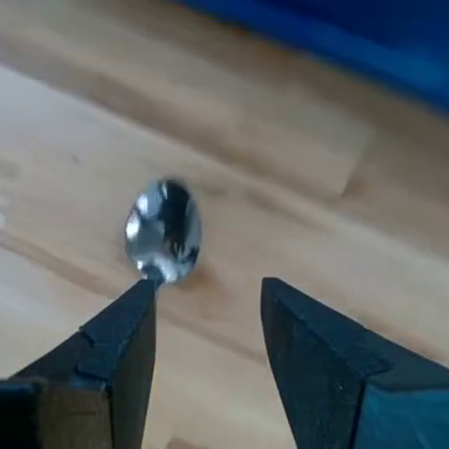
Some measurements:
Prompt: Which direction and how far sideways to align the fingertips with the spoon at [162, 223]?
Response: 1.7 centimetres to the left

Prompt: would 5 centimetres of forward travel leave the gripper short of the spoon at [162, 223]
Response: yes

